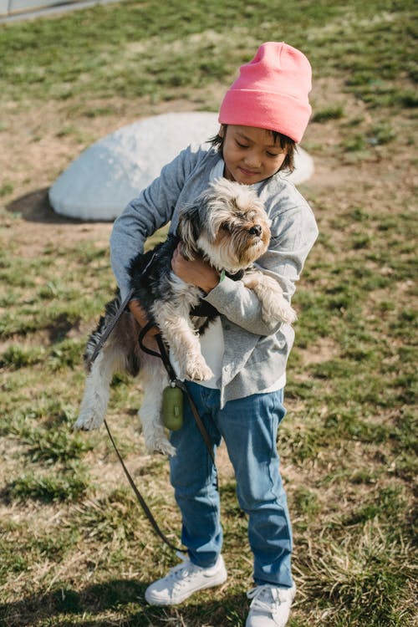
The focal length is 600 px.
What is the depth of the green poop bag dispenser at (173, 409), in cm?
307.0
